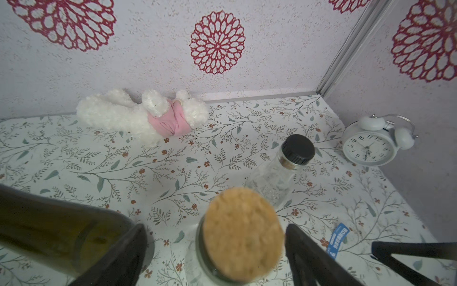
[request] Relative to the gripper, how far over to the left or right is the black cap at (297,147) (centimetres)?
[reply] Best guess: 8.1 cm right.
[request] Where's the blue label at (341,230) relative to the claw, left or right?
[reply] That's right.
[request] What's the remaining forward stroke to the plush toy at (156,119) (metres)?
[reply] Around 0.303 m forward.
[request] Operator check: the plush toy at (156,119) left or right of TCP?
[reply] The plush toy at (156,119)? left.
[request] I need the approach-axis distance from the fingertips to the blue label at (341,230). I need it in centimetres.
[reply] Close to 17.2 cm.
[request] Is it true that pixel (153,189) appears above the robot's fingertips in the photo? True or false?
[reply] True.
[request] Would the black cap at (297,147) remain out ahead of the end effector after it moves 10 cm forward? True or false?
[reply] False
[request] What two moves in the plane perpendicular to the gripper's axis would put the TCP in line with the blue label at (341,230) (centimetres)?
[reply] The gripper should go 28.0 cm right and 24.2 cm down.
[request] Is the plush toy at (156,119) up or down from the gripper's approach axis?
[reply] For pointing at the plush toy at (156,119), the required vertical shift in the gripper frame is down.
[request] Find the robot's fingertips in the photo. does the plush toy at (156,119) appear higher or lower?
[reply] In the photo, the plush toy at (156,119) appears higher than the robot's fingertips.
